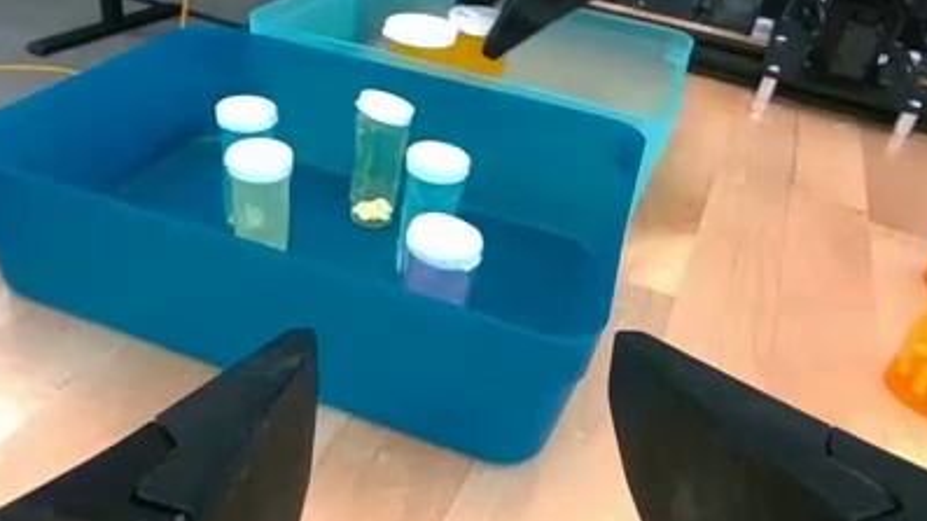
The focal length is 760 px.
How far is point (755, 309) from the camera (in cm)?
36.5
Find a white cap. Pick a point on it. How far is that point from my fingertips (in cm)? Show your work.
Where the fingertips would meet: at (466, 371), depth ≈ 11.0 cm
White cap: at (444, 241), depth ≈ 26.6 cm
Ahead = object depth - fingertip depth = 26.6 - 11.0 = 15.6 cm
Right of the fingertips ≈ 0.7 cm
Down from the fingertips ≈ -1.8 cm
Total distance = √(ahead² + right² + down²) = √(15.6² + 0.7² + (-1.8)²) = 15.7 cm
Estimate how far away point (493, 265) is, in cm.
37.3
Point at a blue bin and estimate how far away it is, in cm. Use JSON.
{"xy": [87, 164], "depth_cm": 36.1}
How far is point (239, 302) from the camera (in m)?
0.270
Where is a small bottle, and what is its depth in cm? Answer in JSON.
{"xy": [381, 124], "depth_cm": 35.5}
